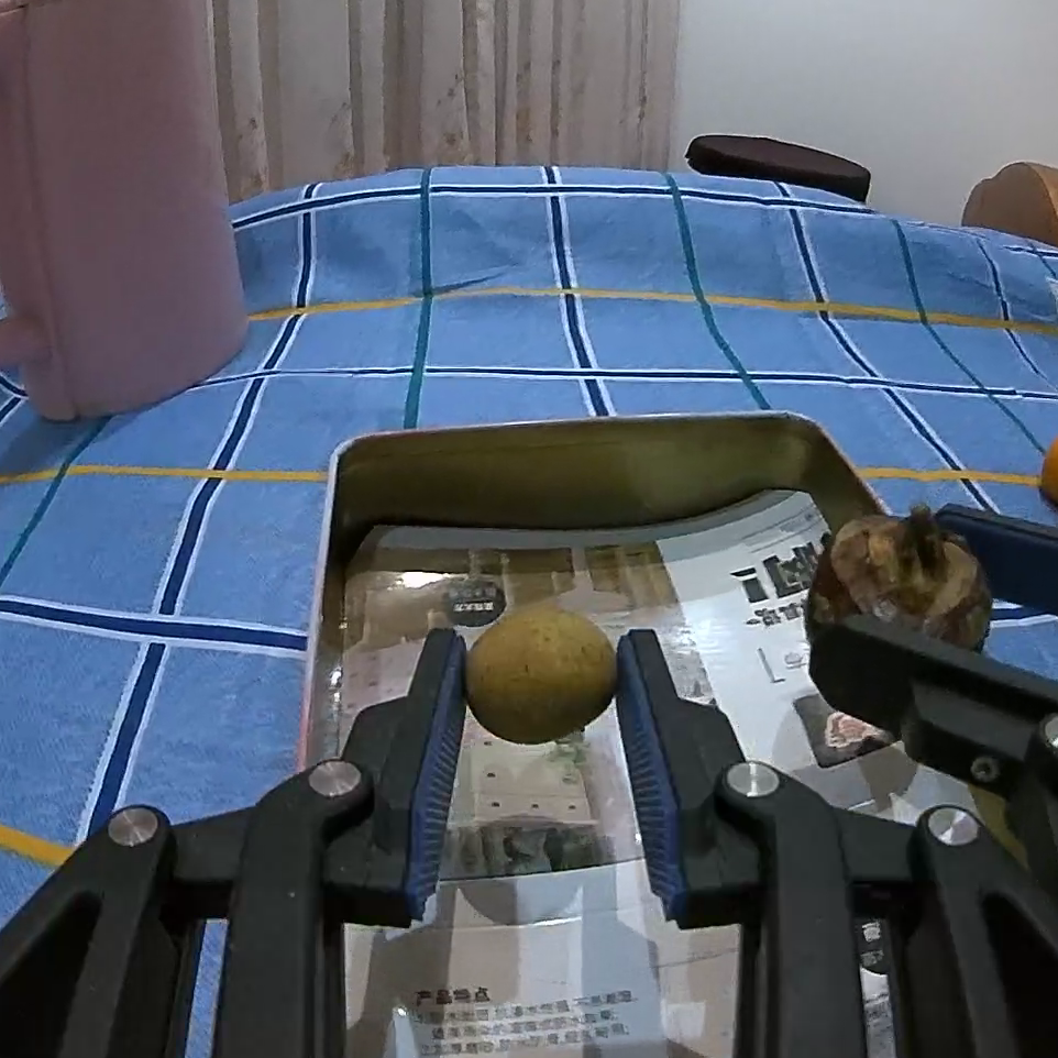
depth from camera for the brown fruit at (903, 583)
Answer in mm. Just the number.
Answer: 107
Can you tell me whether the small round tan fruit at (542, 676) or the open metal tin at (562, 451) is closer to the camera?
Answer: small round tan fruit
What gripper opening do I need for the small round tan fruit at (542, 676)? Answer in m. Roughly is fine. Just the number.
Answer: 0.03
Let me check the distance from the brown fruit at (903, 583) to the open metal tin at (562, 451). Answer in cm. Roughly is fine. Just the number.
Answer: 11
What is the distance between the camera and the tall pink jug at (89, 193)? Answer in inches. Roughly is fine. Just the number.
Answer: 9
